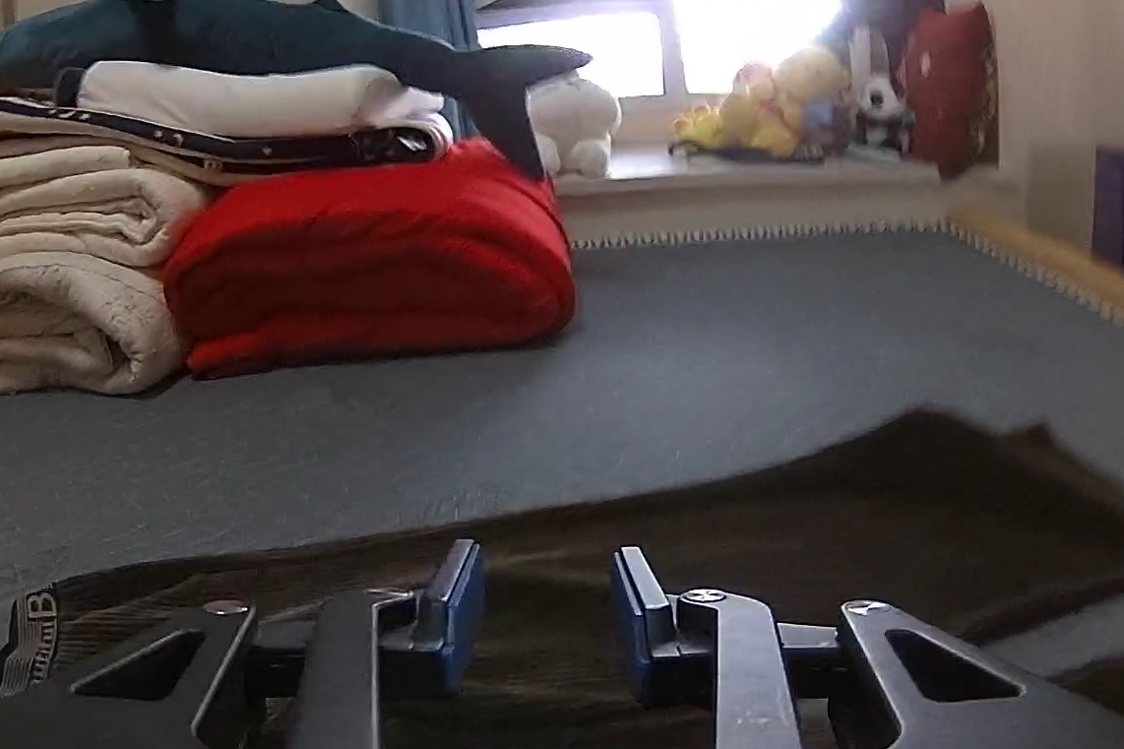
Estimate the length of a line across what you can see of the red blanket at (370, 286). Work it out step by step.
Real size ≈ 26.6 cm
Edge pixels: (348, 170), (383, 355)
Apparent size = √((383 - 348)² + (355 - 170)²) = 188 px
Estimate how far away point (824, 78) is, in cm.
148.5
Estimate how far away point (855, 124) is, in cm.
152.3
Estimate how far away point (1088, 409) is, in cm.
62.7
